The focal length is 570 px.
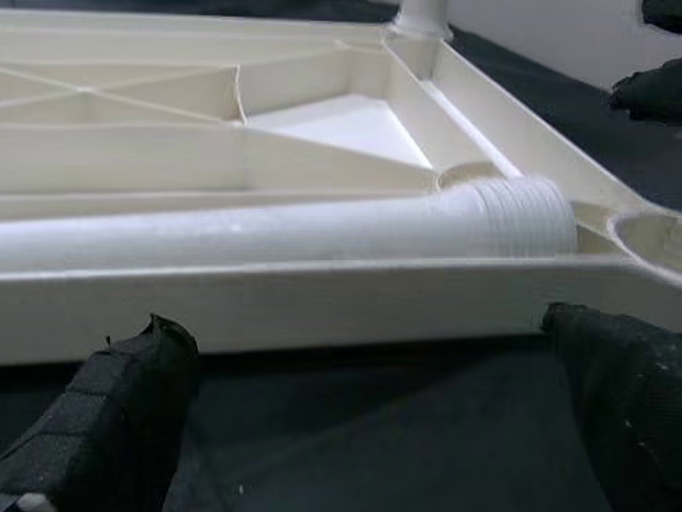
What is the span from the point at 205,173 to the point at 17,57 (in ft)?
0.685

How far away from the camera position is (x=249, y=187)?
0.275 meters

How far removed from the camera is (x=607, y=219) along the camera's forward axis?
0.704ft

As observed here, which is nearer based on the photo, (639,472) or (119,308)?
(639,472)

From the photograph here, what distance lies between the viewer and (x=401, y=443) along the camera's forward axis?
16.6 centimetres

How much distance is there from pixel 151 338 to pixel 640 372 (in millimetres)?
70

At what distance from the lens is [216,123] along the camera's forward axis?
268 millimetres

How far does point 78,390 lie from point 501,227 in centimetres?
14.8

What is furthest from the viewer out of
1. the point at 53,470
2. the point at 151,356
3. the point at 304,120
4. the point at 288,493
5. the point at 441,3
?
the point at 441,3

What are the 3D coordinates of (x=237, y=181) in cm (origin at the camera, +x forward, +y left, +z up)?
(27.4, 4.9, 3.5)

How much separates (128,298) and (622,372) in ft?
0.409

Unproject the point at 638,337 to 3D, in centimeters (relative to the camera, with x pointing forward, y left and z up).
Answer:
(7.9, -4.1, -1.1)

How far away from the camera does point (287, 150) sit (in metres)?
0.262

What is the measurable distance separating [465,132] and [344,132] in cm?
8.0

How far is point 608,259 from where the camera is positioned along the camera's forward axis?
0.182m

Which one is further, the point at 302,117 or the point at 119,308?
the point at 302,117

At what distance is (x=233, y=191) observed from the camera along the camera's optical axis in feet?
0.904

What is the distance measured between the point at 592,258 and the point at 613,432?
4.37 inches

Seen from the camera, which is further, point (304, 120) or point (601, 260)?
point (304, 120)

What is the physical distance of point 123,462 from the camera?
69 millimetres

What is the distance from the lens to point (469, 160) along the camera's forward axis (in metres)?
0.291

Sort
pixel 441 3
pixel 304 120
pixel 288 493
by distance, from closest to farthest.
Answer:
pixel 288 493 < pixel 304 120 < pixel 441 3

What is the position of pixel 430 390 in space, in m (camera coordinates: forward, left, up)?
(0.184, -0.029, -0.044)
